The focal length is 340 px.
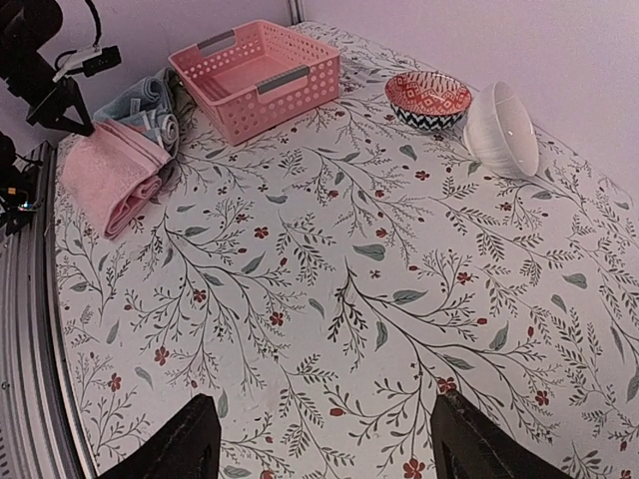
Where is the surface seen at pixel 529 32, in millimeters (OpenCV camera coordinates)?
(290, -285, 352)

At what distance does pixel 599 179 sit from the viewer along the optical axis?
1.176 ft

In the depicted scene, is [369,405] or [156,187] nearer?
[369,405]

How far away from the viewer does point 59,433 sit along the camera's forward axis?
9.72 inches

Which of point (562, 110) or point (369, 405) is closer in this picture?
point (369, 405)

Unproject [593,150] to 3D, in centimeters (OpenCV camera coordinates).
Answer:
(38.5, -12.3, 36.4)

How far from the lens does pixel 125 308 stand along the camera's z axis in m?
0.330

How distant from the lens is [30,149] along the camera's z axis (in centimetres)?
61.4

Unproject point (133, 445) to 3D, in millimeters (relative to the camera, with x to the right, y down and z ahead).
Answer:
(-174, 193, 241)

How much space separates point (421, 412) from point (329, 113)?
0.417 metres

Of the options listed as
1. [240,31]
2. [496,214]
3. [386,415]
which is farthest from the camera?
[240,31]

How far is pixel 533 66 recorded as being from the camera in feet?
1.248

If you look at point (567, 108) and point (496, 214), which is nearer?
point (496, 214)

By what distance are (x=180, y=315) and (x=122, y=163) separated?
23.2 centimetres

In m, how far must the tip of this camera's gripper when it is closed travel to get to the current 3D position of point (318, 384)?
0.188

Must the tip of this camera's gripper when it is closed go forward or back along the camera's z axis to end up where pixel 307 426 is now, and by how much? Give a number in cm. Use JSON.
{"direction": "forward", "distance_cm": 15.3}

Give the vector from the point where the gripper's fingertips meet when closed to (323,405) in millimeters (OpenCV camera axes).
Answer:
(1, 86, 163)

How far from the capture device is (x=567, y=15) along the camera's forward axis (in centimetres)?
28.7

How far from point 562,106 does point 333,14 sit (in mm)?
563

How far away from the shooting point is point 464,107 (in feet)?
1.287

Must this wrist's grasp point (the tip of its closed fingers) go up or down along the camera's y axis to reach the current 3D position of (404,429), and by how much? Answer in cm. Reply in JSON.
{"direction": "down", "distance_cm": 10.1}

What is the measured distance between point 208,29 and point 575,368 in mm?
940

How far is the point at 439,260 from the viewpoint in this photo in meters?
0.322

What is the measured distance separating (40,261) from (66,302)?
12.2cm

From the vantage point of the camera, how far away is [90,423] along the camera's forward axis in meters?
0.253

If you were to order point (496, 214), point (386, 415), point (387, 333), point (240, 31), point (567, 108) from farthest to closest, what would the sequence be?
point (240, 31), point (567, 108), point (496, 214), point (387, 333), point (386, 415)

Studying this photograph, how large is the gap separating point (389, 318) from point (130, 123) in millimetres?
469
